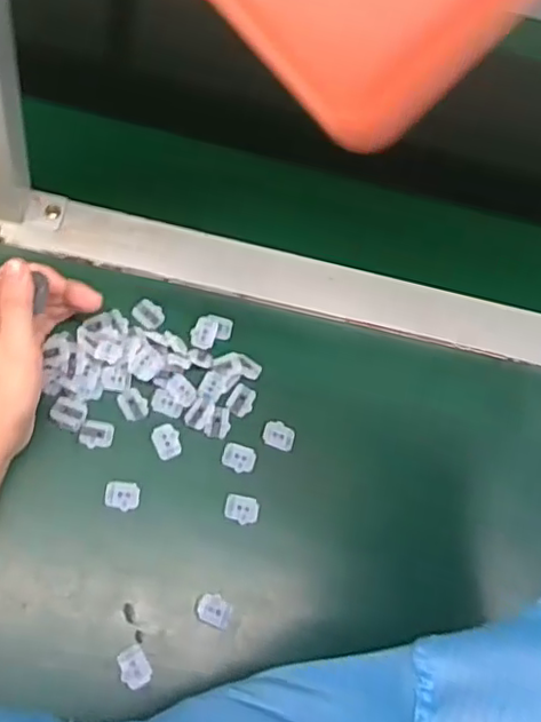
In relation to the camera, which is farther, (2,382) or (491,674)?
(2,382)

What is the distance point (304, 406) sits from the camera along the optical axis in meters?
0.50

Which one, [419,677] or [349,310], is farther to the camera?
[349,310]

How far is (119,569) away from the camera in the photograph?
42.8cm

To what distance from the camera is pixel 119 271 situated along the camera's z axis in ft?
1.63

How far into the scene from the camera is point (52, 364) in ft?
1.48

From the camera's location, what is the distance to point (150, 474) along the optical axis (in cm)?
45.0

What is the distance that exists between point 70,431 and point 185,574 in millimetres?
118

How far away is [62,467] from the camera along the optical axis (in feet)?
1.43

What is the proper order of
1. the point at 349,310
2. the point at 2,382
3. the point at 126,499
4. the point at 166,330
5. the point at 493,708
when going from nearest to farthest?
the point at 493,708 → the point at 2,382 → the point at 126,499 → the point at 166,330 → the point at 349,310

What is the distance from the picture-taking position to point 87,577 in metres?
0.42

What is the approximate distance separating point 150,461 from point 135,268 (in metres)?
0.15

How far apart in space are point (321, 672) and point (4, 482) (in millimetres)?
219

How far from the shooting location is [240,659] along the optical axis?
427 mm

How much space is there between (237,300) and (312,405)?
0.313 feet

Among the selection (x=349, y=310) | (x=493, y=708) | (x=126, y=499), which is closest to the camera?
(x=493, y=708)

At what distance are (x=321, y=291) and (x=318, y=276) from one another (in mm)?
13

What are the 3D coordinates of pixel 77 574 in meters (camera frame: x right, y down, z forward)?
(-0.119, 0.131, 0.419)

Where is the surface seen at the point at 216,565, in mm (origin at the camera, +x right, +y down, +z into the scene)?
(-35, 130, 442)

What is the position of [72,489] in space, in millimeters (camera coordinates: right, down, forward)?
(-127, 82, 433)

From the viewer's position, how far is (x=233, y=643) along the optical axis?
0.43 meters

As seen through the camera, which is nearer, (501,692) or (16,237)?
(501,692)

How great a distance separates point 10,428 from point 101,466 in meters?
0.07
